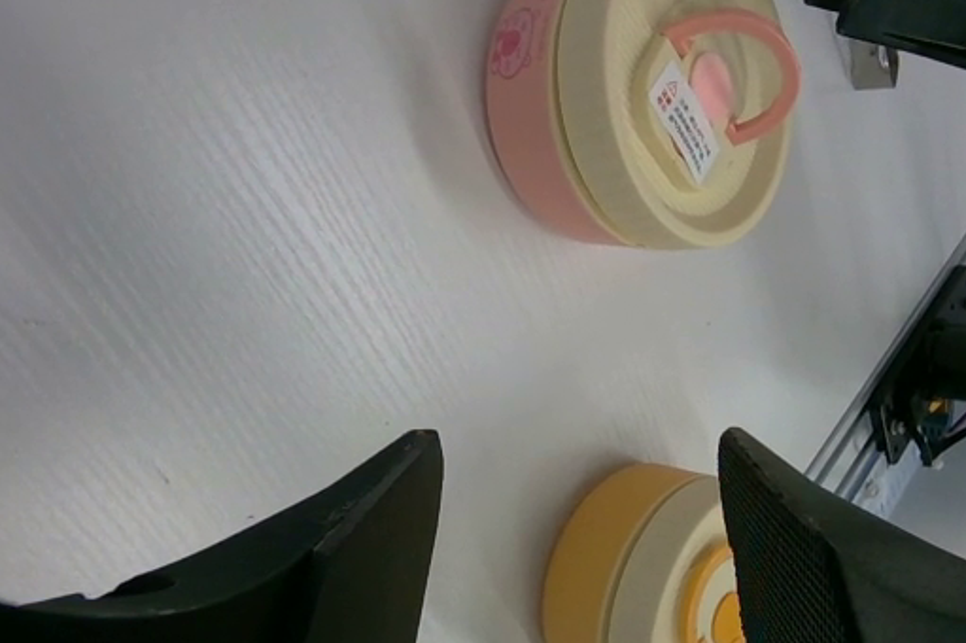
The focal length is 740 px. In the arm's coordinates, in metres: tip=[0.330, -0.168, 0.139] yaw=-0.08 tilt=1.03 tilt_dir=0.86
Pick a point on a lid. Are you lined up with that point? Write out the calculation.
Lid: at (675, 57)
Where the gripper would land if it went straight down: (308, 383)
Error right in the picture: about 0.106 m
Error up in the picture: about 0.109 m
Picture right, in the arm's axes = (cos(yaw), sin(yaw)) = (cos(-0.08), sin(-0.08)) = (0.997, -0.080)
Picture up, in the arm's axes = (-sin(yaw), cos(yaw)) = (0.080, 0.997)
Move = error right * picture right + error up * picture up = 0.106 * (0.997, -0.080) + 0.109 * (0.080, 0.997) = (0.114, 0.100) m
New position = tip + move = (0.330, -0.168) + (0.114, 0.100) = (0.444, -0.068) m
Distance to move = sqrt(0.114^2 + 0.100^2) = 0.152 m
Lined up (within 0.02 m)? 0.152 >= 0.02, so no
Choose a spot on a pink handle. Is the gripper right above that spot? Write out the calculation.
Pink handle: at (730, 19)
Where the gripper would land if it went straight down: (308, 383)
Error right in the picture: about 0.124 m
Error up in the picture: about 0.122 m
Picture right, in the arm's axes = (cos(yaw), sin(yaw)) = (cos(-0.08), sin(-0.08)) = (0.997, -0.080)
Picture up, in the arm's axes = (-sin(yaw), cos(yaw)) = (0.080, 0.997)
Move = error right * picture right + error up * picture up = 0.124 * (0.997, -0.080) + 0.122 * (0.080, 0.997) = (0.133, 0.112) m
New position = tip + move = (0.330, -0.168) + (0.133, 0.112) = (0.463, -0.056) m
Distance to move = sqrt(0.133^2 + 0.112^2) = 0.174 m
Lined up (within 0.02 m)? 0.174 >= 0.02, so no
